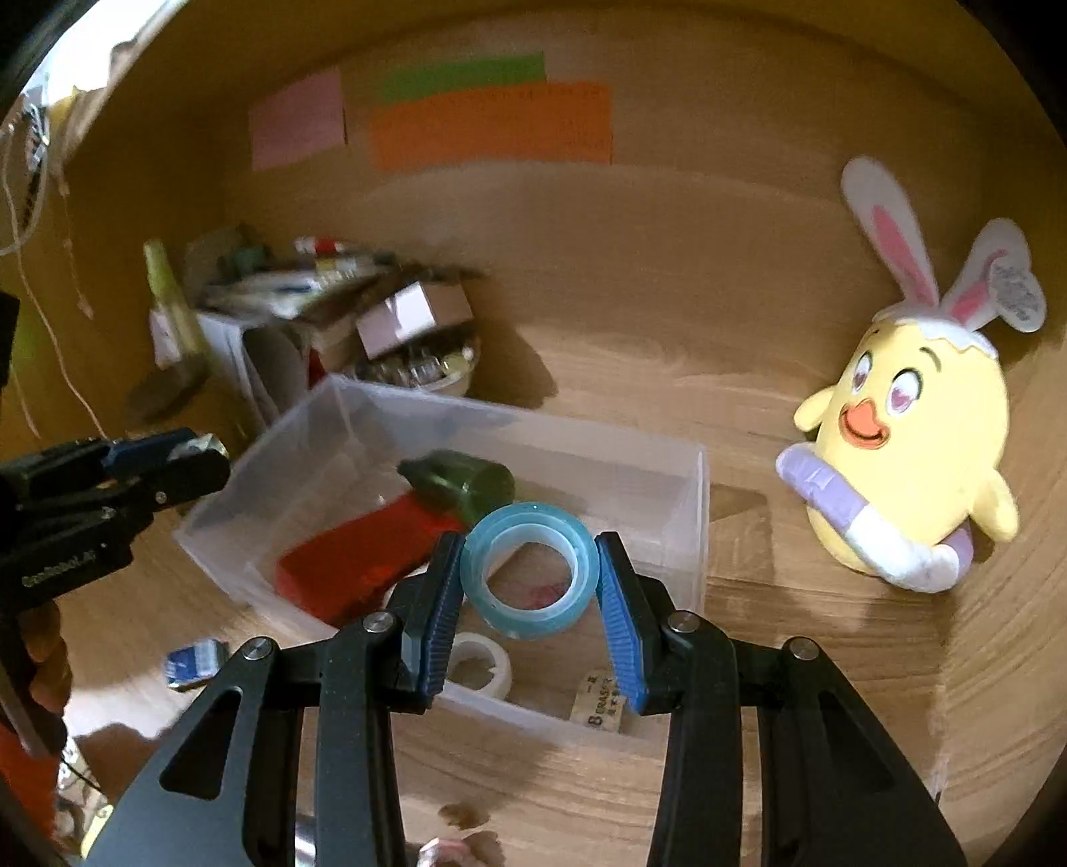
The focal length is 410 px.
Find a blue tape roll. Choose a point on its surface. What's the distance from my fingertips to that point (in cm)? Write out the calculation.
Where the fingertips would meet: pixel (529, 555), depth ≈ 12.9 cm
Blue tape roll: pixel (517, 525), depth ≈ 11.8 cm
Forward = object depth − fingertip depth = 11.8 − 12.9 = -1.1 cm
Right of the fingertips ≈ -0.4 cm
Down from the fingertips ≈ -1.2 cm
Straight-line distance = √(forward² + right² + down²) = √((-1.1)² + (-0.4)² + (-1.2)²) = 1.7 cm
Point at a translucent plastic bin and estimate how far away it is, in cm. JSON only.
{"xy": [324, 465], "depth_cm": 27.6}
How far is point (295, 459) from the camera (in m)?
0.25
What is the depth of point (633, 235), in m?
0.27
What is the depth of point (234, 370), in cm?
25.8
